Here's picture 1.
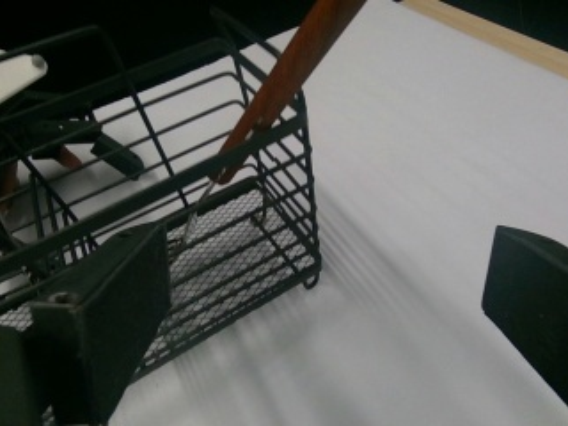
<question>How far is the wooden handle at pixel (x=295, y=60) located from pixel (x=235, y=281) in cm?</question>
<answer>16.2 cm</answer>
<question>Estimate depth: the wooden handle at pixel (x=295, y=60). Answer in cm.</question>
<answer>11.1 cm</answer>
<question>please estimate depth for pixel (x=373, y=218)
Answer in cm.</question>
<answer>26.2 cm</answer>
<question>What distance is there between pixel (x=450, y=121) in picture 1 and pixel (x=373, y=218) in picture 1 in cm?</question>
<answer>12.1 cm</answer>
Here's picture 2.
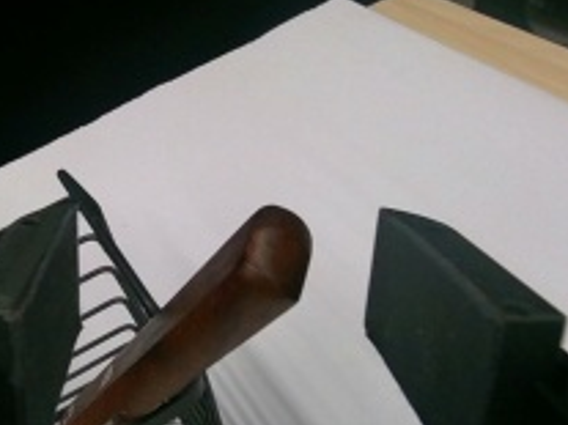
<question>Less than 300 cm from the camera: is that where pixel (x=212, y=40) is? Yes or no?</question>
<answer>Yes</answer>
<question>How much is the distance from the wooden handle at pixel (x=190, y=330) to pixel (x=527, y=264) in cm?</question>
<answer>24.4 cm</answer>
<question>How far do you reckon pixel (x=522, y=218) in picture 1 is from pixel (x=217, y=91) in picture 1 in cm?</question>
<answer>28.6 cm</answer>
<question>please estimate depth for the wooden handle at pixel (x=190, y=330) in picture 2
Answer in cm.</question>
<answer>10.1 cm</answer>
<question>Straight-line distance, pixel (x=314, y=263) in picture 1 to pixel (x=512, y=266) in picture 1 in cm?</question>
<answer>13.1 cm</answer>
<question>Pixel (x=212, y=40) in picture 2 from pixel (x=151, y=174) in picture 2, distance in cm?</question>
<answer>78.1 cm</answer>
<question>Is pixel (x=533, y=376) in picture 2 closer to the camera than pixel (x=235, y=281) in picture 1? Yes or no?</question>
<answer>Yes</answer>
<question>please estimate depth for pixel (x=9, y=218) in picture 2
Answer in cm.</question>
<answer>35.3 cm</answer>
